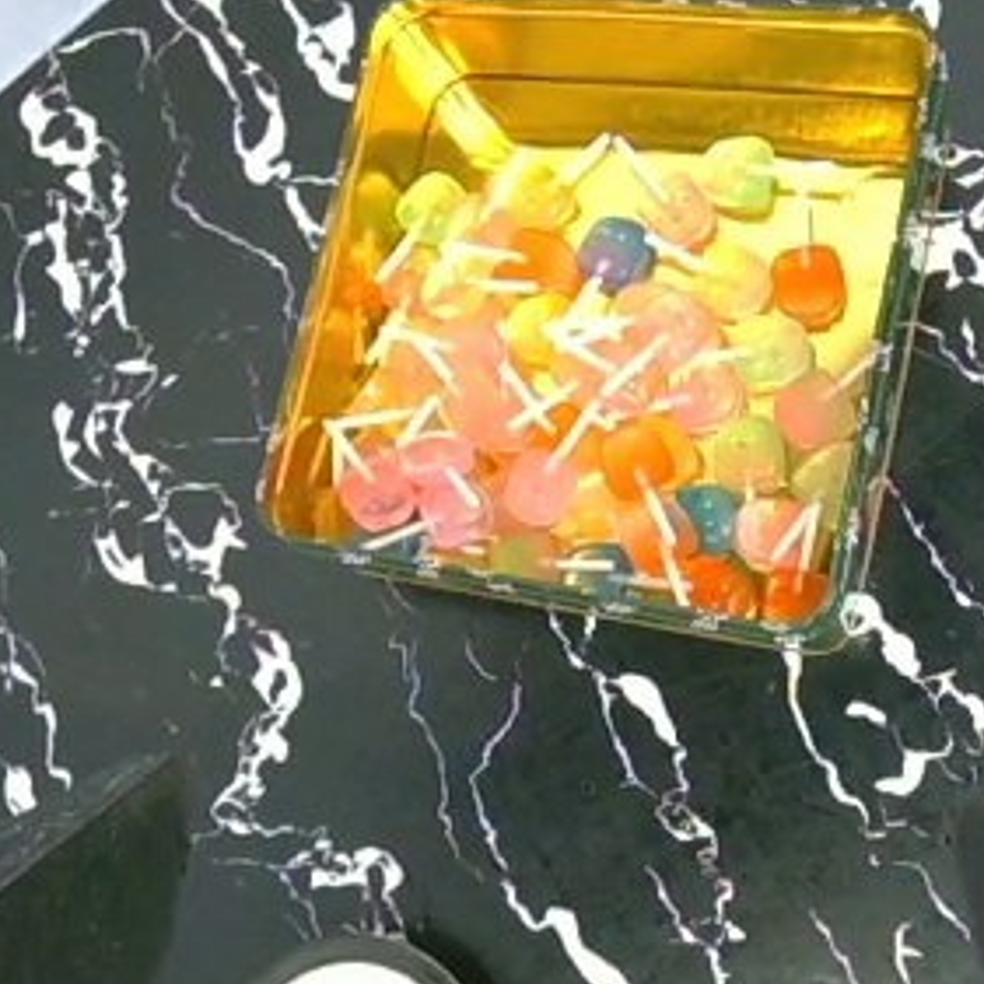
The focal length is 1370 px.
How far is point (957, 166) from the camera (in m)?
0.405
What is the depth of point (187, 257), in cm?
48.2
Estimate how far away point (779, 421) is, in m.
0.397
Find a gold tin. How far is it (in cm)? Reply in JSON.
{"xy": [481, 82], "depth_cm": 43.2}
